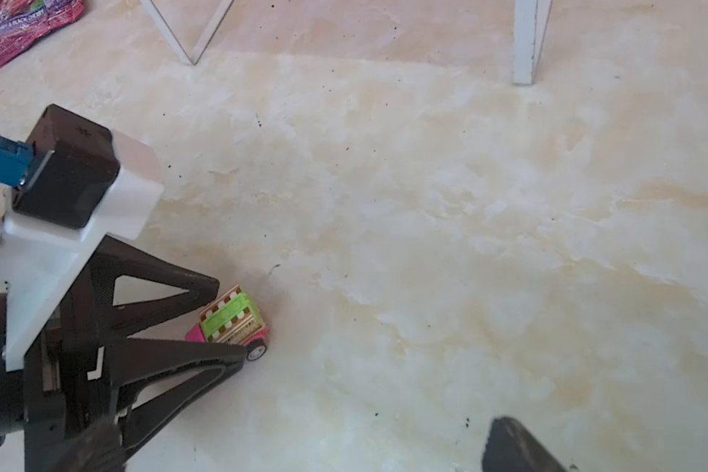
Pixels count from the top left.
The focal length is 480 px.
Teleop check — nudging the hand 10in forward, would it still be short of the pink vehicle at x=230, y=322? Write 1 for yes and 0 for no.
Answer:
0
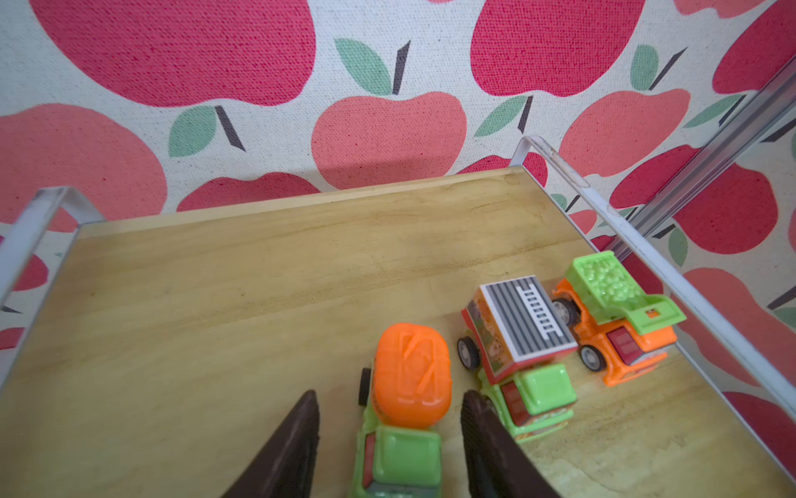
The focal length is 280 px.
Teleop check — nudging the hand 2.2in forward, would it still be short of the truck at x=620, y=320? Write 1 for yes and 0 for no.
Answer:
0
